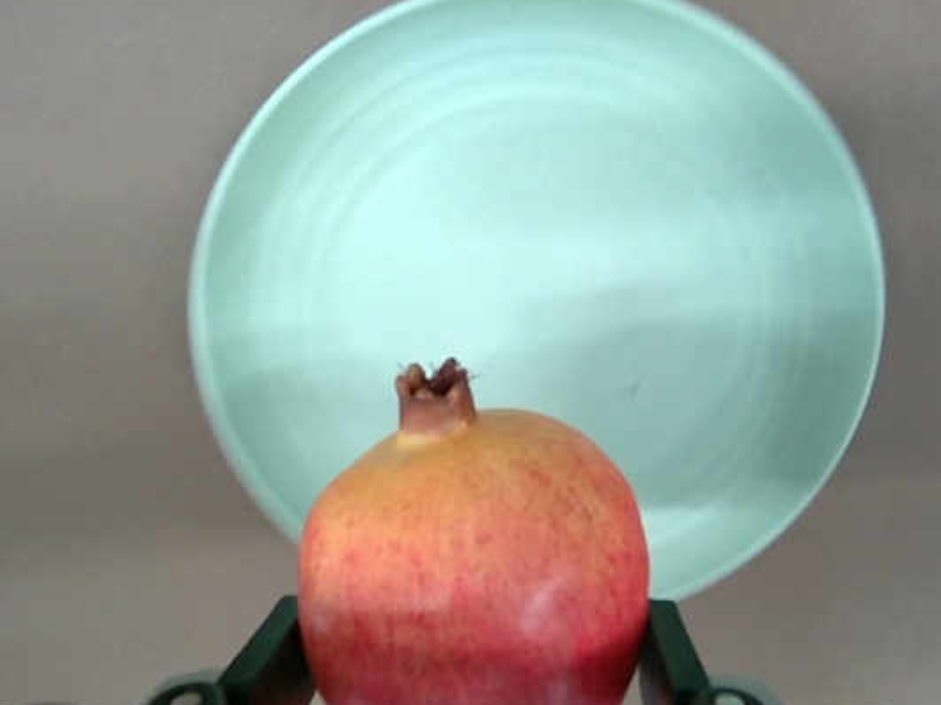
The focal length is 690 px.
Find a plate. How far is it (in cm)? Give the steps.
Pixel: (553, 179)
Endpoints: (203, 218), (882, 328)
Size in the image = √((882 − 203)² + (328 − 218)²) = 688 px
Real size ≈ 22.4 cm
Distance = focal length × real size ÷ size in the image = 690 × 22.4 ÷ 688 = 22.5 cm
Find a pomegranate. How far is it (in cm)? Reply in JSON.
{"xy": [475, 569], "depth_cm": 11.5}
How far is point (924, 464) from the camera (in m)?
0.280
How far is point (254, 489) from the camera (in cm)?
24.7
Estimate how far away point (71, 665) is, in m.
0.317
